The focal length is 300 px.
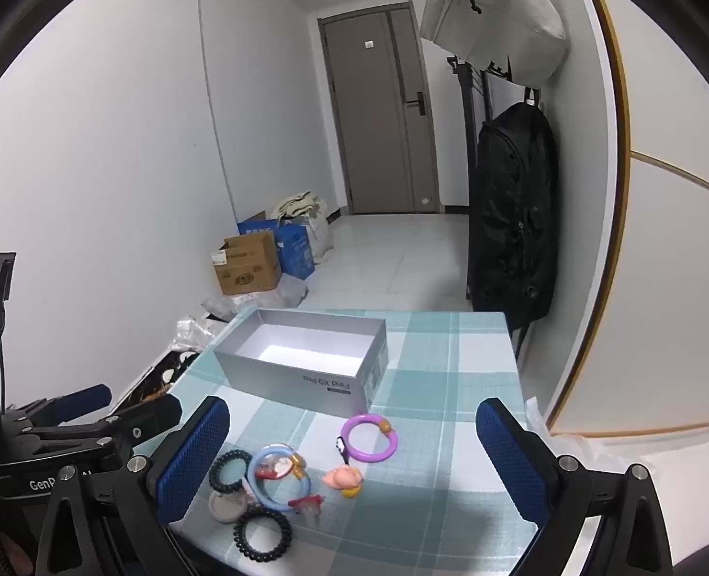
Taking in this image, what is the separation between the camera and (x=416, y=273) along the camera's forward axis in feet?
4.910

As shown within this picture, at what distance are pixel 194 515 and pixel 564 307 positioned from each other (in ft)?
1.971

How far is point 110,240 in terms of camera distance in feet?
2.533

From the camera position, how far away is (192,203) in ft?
3.714

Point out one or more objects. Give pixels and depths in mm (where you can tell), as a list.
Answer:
- open grey box [294,373]: 270 mm
- purple ring [369,437]
- blue ring [277,478]

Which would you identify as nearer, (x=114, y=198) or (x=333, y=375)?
(x=333, y=375)

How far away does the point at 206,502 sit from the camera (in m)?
0.193

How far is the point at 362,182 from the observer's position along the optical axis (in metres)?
2.576

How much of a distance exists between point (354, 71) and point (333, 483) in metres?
2.768

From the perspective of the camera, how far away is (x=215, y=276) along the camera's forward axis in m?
1.292

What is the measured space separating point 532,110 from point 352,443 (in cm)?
59.4

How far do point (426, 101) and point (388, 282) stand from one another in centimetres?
167.8

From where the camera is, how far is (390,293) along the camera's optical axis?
1355mm

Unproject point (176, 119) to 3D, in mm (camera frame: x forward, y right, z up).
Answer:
(956, -761, 752)

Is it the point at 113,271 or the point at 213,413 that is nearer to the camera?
the point at 213,413

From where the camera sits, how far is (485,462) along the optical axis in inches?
8.05

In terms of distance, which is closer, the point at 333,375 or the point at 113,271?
the point at 333,375

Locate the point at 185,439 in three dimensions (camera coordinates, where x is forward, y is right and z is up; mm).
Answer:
(70, -52, -45)
